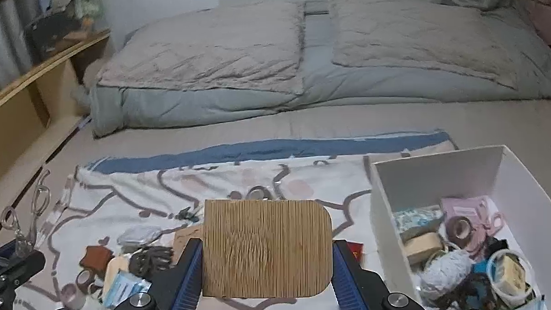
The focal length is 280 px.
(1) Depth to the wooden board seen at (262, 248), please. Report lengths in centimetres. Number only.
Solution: 11.3
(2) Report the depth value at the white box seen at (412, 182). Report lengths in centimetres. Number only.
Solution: 40.8
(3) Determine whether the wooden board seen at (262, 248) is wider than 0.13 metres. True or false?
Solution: false
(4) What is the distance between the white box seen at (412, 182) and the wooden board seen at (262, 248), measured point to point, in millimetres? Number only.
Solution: 374
